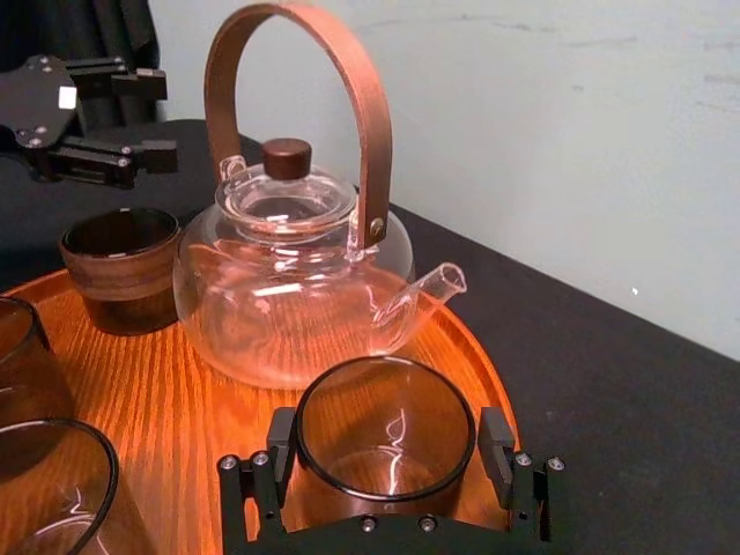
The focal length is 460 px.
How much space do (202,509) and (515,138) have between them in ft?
1.10

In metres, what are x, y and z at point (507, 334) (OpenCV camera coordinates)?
(0.092, 0.034, 0.310)

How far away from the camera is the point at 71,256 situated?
10.16 inches

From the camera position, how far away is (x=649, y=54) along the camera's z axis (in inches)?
11.10

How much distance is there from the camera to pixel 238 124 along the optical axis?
701 millimetres

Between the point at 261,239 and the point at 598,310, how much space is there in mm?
252

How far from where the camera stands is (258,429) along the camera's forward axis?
0.23m

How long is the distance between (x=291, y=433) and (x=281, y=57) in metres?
0.53

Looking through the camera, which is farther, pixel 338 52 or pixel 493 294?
pixel 493 294

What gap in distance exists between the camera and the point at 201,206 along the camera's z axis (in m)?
0.47

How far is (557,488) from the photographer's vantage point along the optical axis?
0.474 ft

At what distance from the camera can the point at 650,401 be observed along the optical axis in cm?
26.3

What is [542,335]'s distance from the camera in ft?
1.02

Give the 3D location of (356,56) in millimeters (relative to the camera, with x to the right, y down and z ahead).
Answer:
(-7, -95, 188)

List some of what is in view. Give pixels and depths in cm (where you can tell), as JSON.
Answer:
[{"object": "round orange-brown wooden tray", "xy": [163, 394], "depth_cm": 25.0}, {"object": "smoky glass", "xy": [387, 429]}, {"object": "clear glass teapot", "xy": [295, 283]}]

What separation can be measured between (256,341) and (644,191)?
0.28 meters

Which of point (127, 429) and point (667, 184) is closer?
point (127, 429)

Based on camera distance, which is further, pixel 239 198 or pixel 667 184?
pixel 667 184
